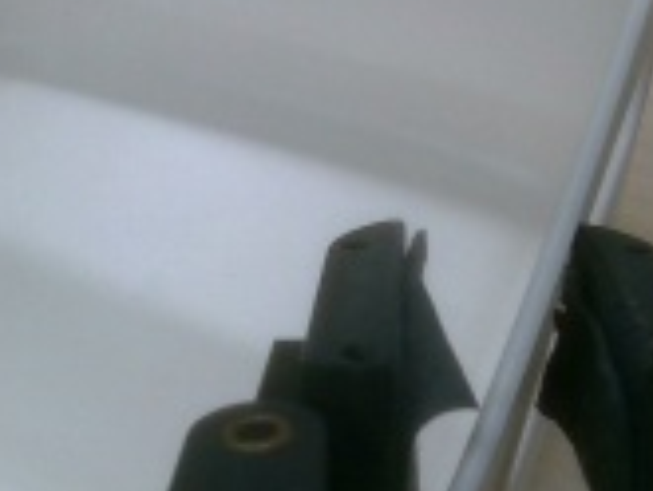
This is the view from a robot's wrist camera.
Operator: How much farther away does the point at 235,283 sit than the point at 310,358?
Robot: ~177mm
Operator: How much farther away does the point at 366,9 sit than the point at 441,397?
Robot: ~166mm
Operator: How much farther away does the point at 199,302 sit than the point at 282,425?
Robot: ~179mm
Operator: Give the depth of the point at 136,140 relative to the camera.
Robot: ~285mm
